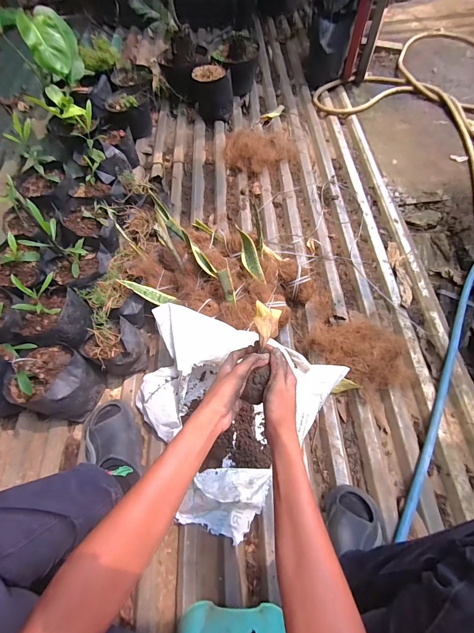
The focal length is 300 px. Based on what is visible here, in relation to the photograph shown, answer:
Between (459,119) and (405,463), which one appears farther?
(459,119)

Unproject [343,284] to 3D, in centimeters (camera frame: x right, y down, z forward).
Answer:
(31.8, -9.4, 90.6)

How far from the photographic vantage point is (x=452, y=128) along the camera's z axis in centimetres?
122.8

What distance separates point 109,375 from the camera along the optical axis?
793mm

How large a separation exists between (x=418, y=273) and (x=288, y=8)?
1.748 meters

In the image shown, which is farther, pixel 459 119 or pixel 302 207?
pixel 459 119

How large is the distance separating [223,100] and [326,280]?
88.7 cm

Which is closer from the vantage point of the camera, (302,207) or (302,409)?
(302,409)

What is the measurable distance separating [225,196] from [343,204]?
409mm

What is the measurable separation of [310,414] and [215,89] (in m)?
1.279

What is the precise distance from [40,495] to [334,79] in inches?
69.01

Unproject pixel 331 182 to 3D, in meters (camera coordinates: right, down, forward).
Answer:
(0.339, -0.478, 1.089)

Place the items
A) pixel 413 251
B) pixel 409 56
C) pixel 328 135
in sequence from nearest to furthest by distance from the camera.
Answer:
pixel 413 251 < pixel 328 135 < pixel 409 56

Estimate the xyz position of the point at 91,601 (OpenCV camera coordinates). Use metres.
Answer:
(-0.140, 0.273, 0.293)

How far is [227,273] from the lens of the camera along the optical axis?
73.6 cm

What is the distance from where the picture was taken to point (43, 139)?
1.216 metres

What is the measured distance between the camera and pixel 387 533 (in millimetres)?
610

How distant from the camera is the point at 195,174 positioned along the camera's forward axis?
113.1 centimetres

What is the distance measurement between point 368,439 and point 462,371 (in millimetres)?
306

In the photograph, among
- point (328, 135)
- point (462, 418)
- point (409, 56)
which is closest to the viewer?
point (462, 418)

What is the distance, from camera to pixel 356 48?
128.8 centimetres

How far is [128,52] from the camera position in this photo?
1.588m

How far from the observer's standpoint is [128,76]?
125.6 cm
